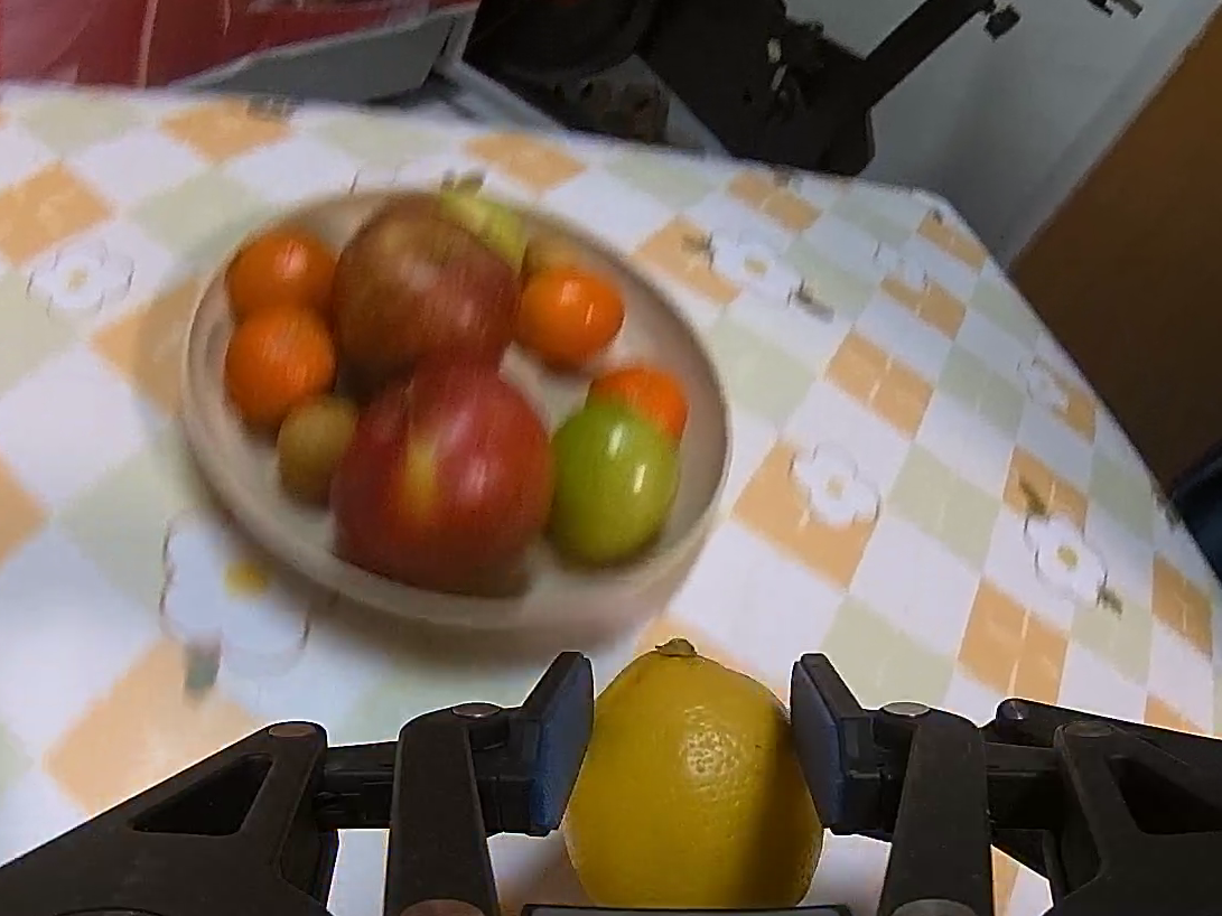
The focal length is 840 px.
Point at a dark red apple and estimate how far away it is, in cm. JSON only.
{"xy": [446, 475], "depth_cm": 20.6}
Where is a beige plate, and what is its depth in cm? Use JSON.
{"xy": [551, 597], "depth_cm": 24.4}
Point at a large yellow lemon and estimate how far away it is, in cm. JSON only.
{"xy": [689, 809], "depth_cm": 14.5}
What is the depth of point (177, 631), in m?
0.20
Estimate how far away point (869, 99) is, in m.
1.08
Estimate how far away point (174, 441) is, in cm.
23.3
